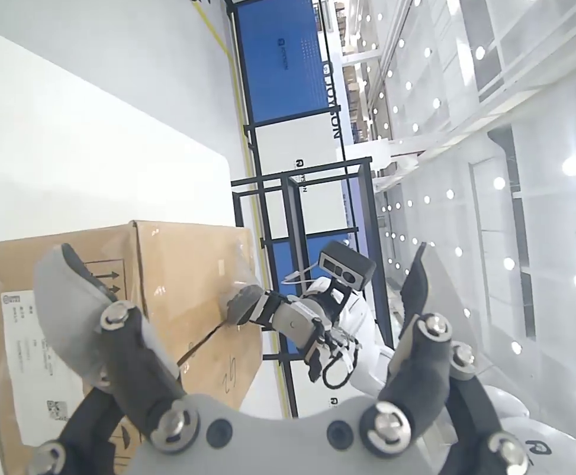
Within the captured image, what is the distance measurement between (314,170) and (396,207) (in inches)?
229.62

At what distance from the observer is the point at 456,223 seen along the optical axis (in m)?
5.212

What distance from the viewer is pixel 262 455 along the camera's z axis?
52 mm

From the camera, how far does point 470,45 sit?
373.7cm

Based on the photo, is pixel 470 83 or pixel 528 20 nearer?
pixel 528 20

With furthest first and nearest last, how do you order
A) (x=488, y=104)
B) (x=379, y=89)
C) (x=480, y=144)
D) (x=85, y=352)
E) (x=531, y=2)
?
(x=379, y=89), (x=480, y=144), (x=488, y=104), (x=531, y=2), (x=85, y=352)

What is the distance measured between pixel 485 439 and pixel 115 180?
1.556 feet

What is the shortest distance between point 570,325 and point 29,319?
5.091m

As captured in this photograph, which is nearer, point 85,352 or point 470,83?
point 85,352

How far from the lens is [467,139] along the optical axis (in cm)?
465.8

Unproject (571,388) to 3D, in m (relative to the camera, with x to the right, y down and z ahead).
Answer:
(3.684, 1.959, 3.448)

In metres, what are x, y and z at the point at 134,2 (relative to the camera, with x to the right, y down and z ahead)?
(-0.858, -1.312, 1.466)

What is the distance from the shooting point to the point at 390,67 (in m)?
5.407

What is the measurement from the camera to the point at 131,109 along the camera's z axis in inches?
17.99

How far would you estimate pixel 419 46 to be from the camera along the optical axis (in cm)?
461.6

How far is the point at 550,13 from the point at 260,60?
3.185 m

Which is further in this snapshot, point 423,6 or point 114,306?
point 423,6

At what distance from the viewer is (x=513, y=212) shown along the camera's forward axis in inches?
160.37

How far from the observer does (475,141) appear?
4497mm

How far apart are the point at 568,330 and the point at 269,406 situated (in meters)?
3.871

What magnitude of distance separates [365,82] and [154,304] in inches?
249.54

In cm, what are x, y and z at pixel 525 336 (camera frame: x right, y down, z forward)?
(356.1, 149.0, 414.4)

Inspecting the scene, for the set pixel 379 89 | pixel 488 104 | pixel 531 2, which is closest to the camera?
pixel 531 2
